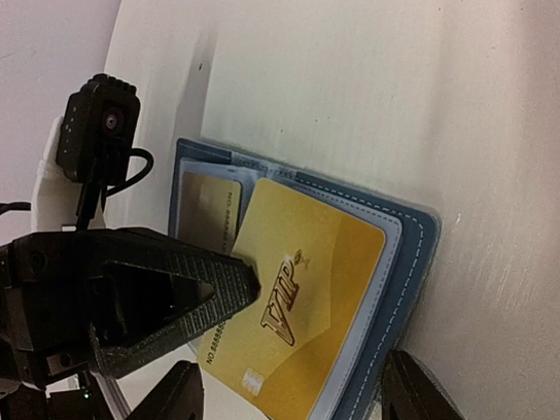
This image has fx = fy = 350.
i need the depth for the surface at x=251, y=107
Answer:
The depth is 15.8cm.
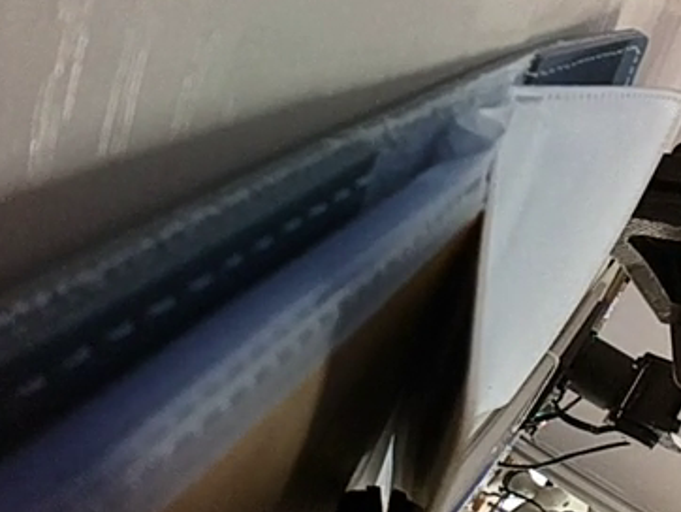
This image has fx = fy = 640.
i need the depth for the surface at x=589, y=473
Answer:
The depth is 84.8cm.
